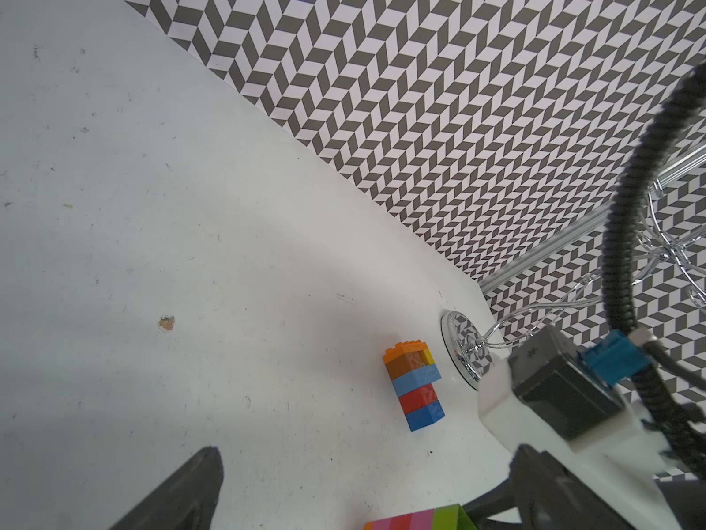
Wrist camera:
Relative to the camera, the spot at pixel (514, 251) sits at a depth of 87 centimetres.
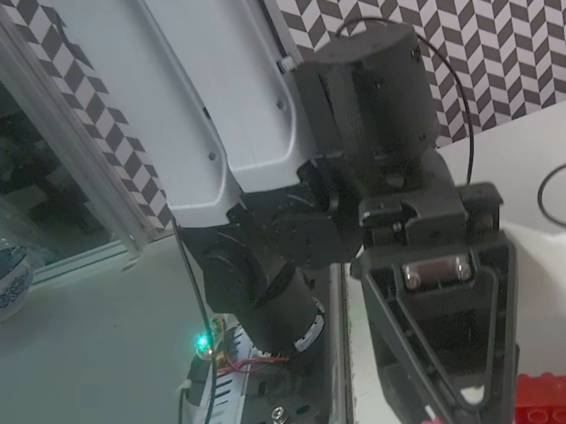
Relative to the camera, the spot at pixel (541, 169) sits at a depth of 47 centimetres.
